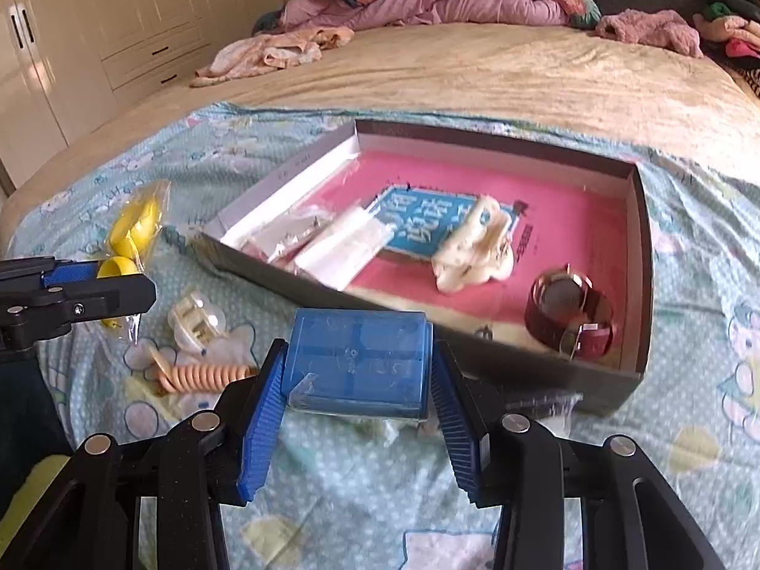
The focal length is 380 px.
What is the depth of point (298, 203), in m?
0.35
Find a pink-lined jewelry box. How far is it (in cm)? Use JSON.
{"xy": [638, 247], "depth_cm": 20.8}
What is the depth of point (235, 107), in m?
0.64
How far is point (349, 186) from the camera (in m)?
0.36
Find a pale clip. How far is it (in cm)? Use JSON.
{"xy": [194, 321], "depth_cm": 22.2}
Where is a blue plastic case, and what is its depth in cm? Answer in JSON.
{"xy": [360, 360], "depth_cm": 10.5}
